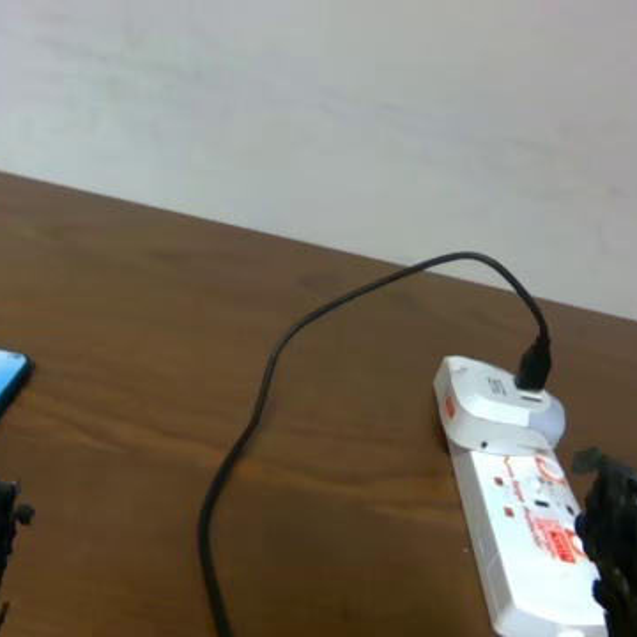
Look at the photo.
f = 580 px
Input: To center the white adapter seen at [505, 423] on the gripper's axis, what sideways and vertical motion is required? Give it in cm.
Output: right 12.2; down 11.7
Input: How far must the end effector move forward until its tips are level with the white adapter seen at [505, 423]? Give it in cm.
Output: 19.6
